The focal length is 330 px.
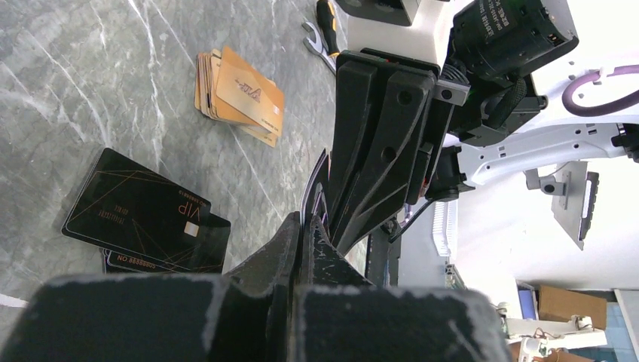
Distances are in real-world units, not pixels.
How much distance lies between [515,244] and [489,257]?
0.706 feet

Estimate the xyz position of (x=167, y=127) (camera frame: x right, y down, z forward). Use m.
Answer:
(-0.113, -0.042, 0.243)

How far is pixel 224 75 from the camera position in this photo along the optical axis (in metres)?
0.28

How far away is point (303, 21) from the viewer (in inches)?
18.11

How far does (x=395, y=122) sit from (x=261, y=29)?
259 millimetres

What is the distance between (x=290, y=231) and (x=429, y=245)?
0.80m

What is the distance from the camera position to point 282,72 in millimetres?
393

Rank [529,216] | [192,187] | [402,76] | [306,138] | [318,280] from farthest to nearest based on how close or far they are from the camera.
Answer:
[529,216] > [306,138] > [192,187] > [402,76] > [318,280]

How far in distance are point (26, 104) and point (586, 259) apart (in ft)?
8.08

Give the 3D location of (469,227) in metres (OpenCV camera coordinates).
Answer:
(0.819, 0.241, 1.765)

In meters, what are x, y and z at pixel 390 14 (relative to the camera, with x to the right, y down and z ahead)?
(0.038, -0.088, 0.169)

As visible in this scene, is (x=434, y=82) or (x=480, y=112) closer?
(x=434, y=82)

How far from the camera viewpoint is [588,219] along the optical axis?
68.3cm

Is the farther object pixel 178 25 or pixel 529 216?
pixel 529 216

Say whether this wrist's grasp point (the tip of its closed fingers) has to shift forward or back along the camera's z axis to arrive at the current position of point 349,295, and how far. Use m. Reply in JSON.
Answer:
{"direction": "back", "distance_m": 0.117}

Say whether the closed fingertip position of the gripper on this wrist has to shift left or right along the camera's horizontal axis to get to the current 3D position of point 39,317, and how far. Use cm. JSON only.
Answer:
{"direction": "left", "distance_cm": 2.1}

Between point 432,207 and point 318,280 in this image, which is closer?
point 318,280

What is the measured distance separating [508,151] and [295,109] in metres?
0.32

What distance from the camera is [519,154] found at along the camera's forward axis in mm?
472

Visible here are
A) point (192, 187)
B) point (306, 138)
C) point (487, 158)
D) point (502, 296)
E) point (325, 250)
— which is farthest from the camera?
point (502, 296)

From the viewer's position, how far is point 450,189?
534mm

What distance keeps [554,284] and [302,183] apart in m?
2.54

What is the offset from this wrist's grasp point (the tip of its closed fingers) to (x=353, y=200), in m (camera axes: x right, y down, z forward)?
(0.027, -0.007, 0.046)

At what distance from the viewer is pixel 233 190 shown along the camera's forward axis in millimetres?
290

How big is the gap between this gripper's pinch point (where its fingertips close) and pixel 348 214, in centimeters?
5.1

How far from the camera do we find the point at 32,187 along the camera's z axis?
168 millimetres

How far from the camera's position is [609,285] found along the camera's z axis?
2102 mm
